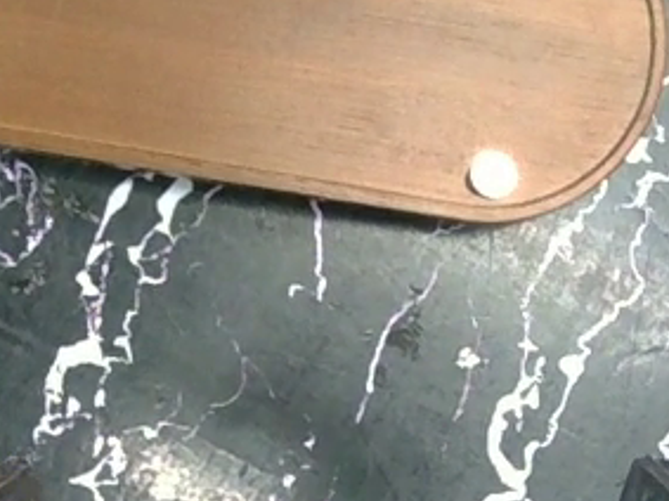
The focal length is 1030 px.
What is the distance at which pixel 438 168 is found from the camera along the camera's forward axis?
0.941 ft

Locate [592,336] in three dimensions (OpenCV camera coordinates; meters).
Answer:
(0.079, 0.027, 0.313)

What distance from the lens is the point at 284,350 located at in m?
0.31

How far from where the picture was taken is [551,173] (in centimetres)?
28.7

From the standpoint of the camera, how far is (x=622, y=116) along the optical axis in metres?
0.29

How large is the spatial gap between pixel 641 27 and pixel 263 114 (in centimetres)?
10.8

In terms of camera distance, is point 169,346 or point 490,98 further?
point 169,346

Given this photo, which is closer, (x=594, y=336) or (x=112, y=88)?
(x=112, y=88)

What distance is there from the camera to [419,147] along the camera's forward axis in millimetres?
287

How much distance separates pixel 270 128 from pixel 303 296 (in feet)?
0.18

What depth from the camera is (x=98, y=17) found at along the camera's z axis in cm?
28.8

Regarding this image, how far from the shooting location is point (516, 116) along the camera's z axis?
0.945 feet

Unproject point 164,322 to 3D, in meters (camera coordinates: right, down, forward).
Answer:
(-0.051, 0.022, 0.311)

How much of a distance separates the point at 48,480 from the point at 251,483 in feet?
0.20

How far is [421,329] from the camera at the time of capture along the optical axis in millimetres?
312

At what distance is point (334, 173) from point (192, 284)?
5.9 centimetres

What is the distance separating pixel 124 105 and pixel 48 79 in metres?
0.02

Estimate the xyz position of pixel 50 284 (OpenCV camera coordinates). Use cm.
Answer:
(-8.5, 1.1, 31.1)

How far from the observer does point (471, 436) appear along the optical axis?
311 mm

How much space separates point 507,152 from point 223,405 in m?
0.11
